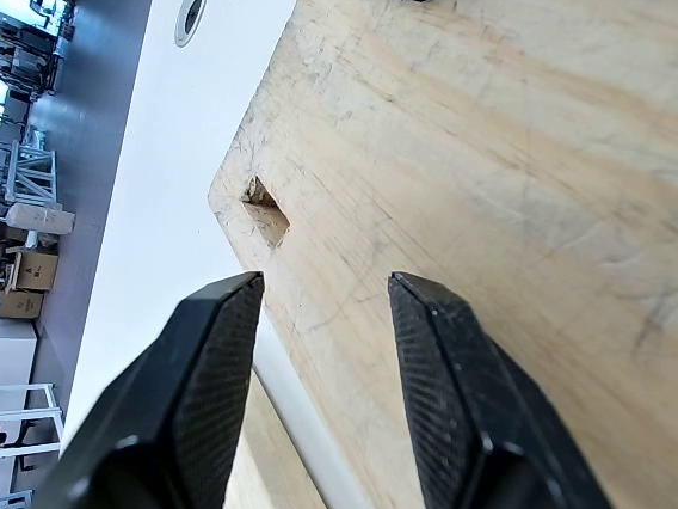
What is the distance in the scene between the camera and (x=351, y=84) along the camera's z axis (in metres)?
0.133

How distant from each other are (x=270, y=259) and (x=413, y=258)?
0.065 meters

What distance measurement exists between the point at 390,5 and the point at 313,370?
128mm

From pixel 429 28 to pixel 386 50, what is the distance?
16 millimetres

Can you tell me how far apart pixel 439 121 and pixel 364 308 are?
0.061 meters

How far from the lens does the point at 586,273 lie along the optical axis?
0.081 m

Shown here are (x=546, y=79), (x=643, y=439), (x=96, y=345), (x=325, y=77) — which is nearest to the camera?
(x=643, y=439)

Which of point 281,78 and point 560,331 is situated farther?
point 281,78

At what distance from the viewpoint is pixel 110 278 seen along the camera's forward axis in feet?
1.138

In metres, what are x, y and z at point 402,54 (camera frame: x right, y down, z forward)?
(0.021, -0.065, 0.120)

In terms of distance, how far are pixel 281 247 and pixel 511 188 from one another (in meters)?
0.086

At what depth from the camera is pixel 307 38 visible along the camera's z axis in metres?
0.152

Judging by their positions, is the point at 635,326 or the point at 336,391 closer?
the point at 635,326

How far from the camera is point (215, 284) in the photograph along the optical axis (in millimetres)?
87

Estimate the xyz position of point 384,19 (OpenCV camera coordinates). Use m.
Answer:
(0.016, -0.080, 0.127)

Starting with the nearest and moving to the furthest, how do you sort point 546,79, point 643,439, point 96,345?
point 643,439 < point 546,79 < point 96,345

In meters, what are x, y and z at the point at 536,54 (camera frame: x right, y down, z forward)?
(0.050, -0.051, 0.094)

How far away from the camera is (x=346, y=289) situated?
12.1 centimetres

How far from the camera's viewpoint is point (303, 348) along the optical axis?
129 mm

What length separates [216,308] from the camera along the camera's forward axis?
71 millimetres

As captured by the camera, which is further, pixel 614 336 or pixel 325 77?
pixel 325 77

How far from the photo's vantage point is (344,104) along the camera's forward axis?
134 millimetres
